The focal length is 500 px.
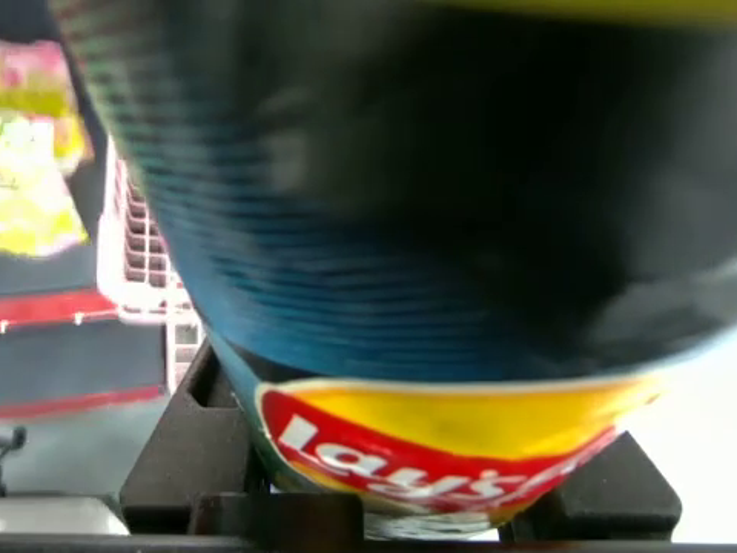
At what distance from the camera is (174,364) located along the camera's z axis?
0.97m

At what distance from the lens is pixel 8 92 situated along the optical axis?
517mm

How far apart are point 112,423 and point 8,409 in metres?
0.19

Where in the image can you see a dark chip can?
[423,263]

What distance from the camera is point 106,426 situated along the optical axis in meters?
0.97

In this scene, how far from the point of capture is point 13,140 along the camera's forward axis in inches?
18.63

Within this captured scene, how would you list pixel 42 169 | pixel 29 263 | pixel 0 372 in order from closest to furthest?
pixel 42 169 < pixel 29 263 < pixel 0 372

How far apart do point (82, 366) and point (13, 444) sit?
0.20m

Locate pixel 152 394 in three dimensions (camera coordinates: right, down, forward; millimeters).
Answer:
(-428, 234, 961)

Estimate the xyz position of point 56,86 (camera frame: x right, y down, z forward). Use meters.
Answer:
(-0.349, -0.212, 0.531)

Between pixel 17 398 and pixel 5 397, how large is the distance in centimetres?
2.2

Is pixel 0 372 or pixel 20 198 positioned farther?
pixel 0 372

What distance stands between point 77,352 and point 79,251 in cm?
41.1

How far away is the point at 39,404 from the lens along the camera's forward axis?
898mm

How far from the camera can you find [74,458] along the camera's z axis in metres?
0.94

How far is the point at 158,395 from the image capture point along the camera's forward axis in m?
0.97

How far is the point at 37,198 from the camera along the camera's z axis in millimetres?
519
